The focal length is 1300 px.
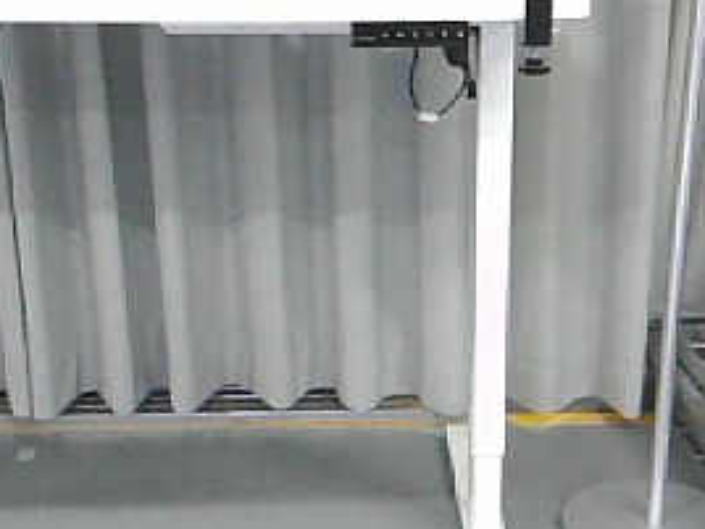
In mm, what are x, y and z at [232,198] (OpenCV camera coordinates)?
(-200, -110, 2213)

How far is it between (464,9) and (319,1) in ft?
0.51

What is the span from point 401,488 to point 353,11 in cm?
94.5

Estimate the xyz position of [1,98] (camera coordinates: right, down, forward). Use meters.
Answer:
(-0.554, -0.261, 2.115)

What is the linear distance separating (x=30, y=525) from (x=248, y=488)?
33.9 cm

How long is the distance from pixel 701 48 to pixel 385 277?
758 millimetres

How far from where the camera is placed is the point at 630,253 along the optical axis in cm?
219.9

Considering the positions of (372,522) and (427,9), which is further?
(372,522)

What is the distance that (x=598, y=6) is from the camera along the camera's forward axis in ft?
6.76

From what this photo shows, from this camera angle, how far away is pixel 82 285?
226.2cm

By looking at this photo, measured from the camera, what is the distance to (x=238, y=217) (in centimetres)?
222.3

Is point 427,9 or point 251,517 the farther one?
point 251,517

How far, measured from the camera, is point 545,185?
84.94 inches

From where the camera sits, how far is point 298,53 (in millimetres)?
2133

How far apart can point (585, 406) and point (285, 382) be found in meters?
0.54

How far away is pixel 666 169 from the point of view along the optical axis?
7.214ft

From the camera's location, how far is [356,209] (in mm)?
2195

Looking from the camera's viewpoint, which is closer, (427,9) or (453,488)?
(427,9)

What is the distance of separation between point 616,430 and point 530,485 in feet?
0.87

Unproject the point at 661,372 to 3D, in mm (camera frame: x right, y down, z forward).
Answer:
(439, 154, 1832)

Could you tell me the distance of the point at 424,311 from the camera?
224.9 cm
